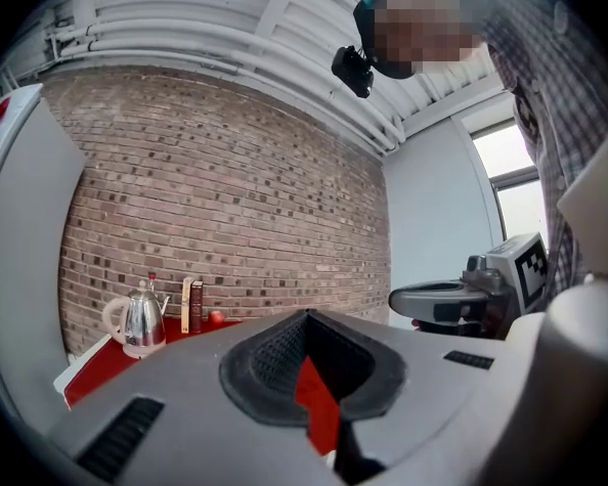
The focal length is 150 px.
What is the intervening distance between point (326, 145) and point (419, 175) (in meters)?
1.108

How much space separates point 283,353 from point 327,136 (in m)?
1.689

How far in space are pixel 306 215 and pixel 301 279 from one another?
457mm

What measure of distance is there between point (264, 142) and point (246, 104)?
0.399 meters

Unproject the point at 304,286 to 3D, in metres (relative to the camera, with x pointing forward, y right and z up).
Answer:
(1.041, 0.004, -0.302)

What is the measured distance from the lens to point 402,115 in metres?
1.346

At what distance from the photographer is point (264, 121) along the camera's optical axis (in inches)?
38.93

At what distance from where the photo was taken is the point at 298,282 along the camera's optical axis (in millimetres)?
1019

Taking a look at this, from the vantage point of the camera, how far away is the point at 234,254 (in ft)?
2.719

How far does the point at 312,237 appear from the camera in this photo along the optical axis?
43.79 inches

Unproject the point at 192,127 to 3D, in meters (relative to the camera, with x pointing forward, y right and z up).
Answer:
(0.716, -0.718, 0.737)

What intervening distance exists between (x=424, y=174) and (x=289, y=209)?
1.554 metres

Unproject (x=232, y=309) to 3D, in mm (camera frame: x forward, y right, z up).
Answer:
(790, -396, -376)

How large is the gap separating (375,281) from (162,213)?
1757 mm

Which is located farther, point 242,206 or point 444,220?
point 444,220

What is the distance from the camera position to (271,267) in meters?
0.936

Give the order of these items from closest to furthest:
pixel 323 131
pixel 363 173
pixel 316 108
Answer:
pixel 316 108 < pixel 323 131 < pixel 363 173

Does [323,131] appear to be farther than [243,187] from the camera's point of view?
Yes

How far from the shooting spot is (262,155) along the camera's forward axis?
961 mm

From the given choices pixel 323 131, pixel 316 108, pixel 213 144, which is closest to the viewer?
pixel 213 144

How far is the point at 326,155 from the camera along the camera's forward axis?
4.205ft

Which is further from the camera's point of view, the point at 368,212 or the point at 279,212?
the point at 368,212

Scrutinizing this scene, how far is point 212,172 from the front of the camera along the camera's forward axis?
78.6 centimetres
